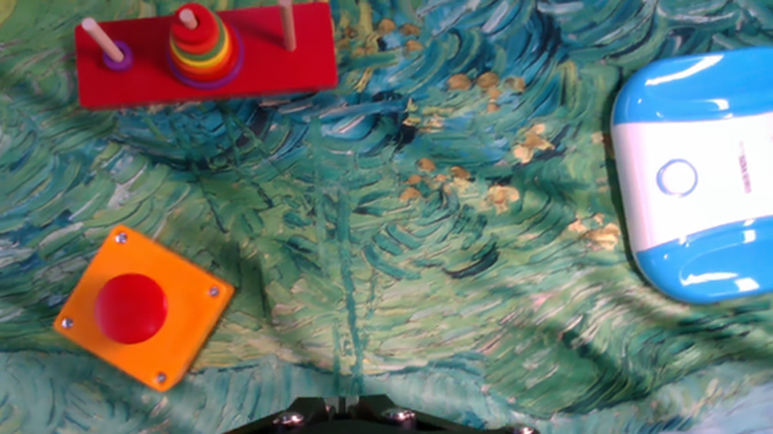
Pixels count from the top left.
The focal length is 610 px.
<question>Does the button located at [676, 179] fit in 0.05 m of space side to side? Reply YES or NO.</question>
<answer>YES</answer>
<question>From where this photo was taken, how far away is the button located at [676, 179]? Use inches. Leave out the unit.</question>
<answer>16.5</answer>
